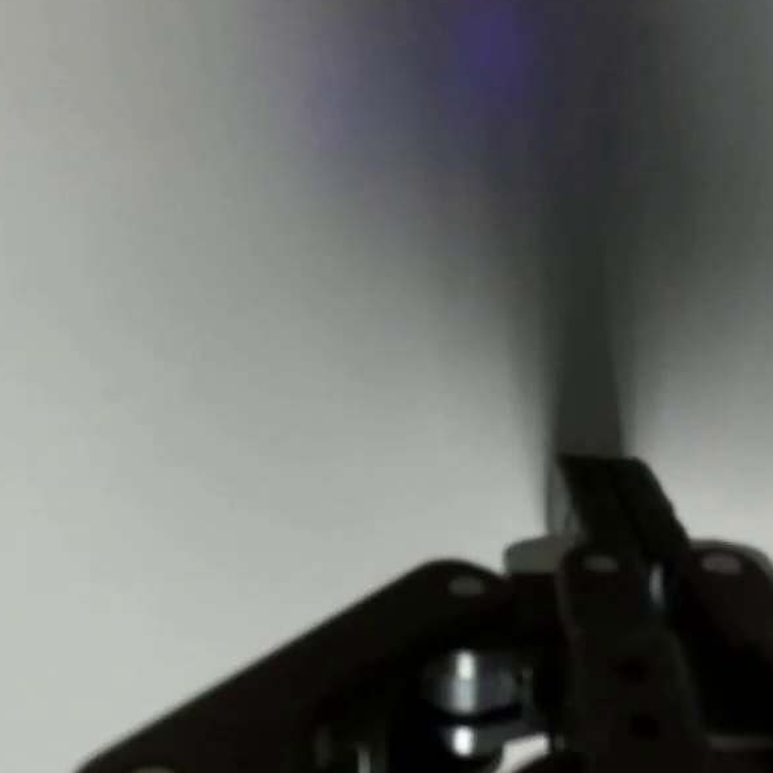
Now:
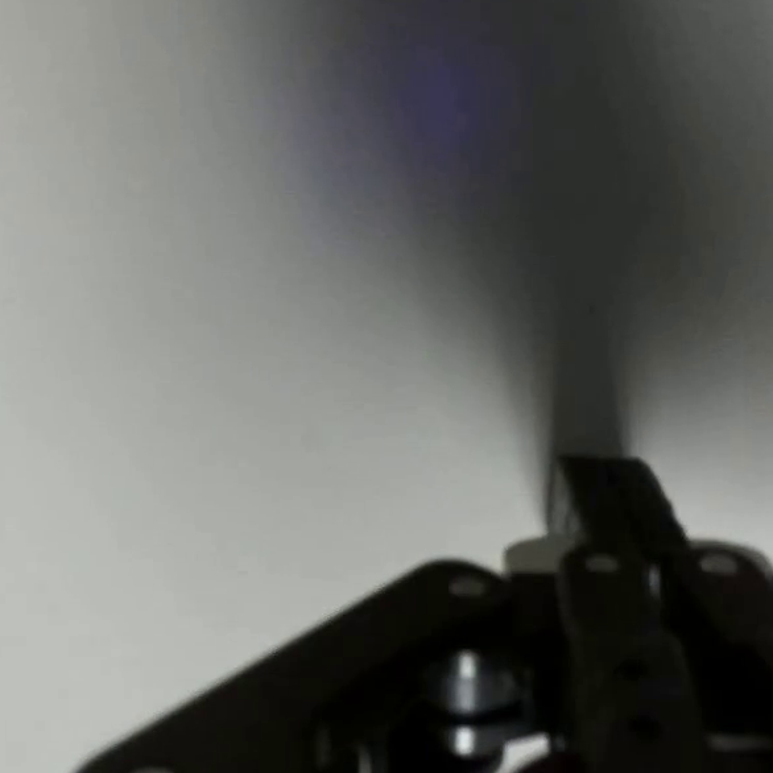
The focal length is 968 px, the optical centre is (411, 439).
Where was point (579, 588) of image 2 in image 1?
on the gripper
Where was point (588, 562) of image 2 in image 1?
on the gripper
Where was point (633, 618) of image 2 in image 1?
on the gripper
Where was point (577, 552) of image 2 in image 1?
on the gripper
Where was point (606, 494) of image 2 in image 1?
on the gripper
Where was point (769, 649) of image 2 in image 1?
on the gripper
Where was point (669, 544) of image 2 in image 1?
on the gripper
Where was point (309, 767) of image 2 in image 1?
on the gripper
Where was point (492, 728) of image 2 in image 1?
on the gripper
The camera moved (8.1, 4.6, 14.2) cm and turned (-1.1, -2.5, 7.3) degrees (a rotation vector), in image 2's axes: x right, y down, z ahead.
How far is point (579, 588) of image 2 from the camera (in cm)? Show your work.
In image 1: it moves with the camera, so can't triangulate
Estimated depth ≈ 11.8 cm
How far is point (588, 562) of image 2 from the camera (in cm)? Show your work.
In image 1: it moves with the camera, so can't triangulate
Estimated depth ≈ 12.6 cm
